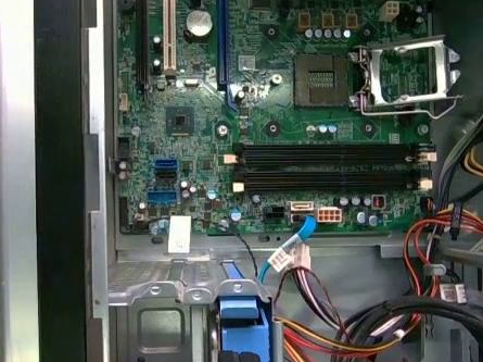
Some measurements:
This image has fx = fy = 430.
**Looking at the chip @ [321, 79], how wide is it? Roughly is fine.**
Around 4 centimetres.

